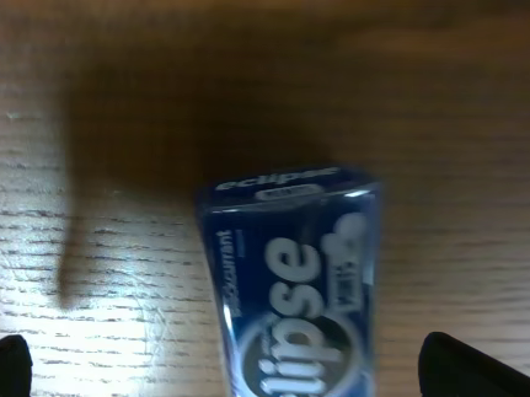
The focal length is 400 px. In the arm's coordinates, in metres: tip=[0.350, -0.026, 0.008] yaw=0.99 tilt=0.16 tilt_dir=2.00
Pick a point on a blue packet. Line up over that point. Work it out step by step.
Blue packet: at (289, 221)
Where the gripper would land: (218, 365)
Gap right in the image ~ 0.014 m
Gap up in the image ~ 0.037 m
Image right, in the arm's axes = (cos(yaw), sin(yaw)) = (cos(0.99), sin(0.99)) = (0.549, 0.836)
Image up, in the arm's axes = (-sin(yaw), cos(yaw)) = (-0.836, 0.549)
Move = gap right * image right + gap up * image up = 0.014 * (0.549, 0.836) + 0.037 * (-0.836, 0.549) = (-0.023, 0.032) m
Goal = tip + move = (0.350, -0.026) + (-0.023, 0.032) = (0.327, 0.006) m
Distance to move = sqrt((-0.023)**2 + 0.032**2) = 0.039 m
Lined up already (within 0.02 m)? 0.039 >= 0.02, so no
